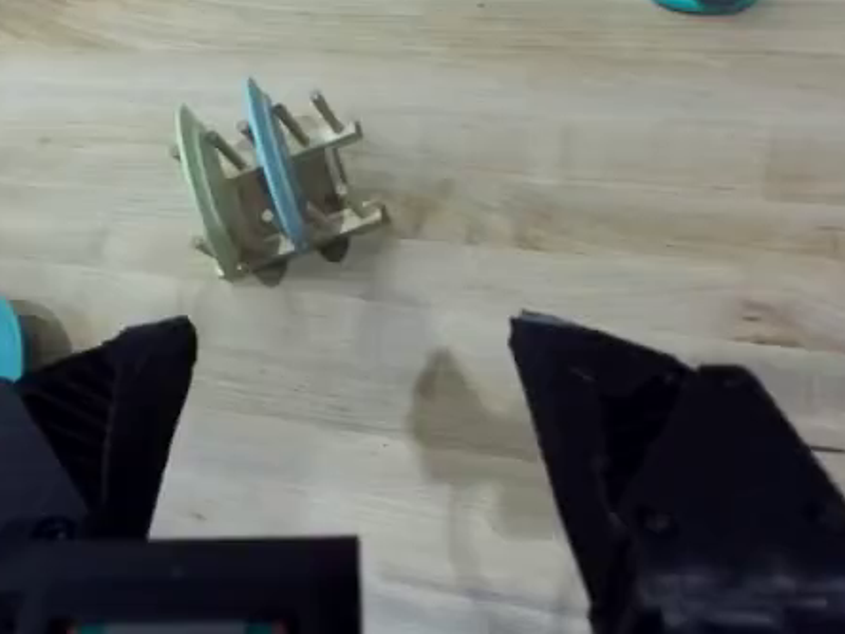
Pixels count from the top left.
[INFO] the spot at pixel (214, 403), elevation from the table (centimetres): 0.0
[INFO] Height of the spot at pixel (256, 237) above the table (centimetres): 2.2
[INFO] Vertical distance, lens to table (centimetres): 47.0
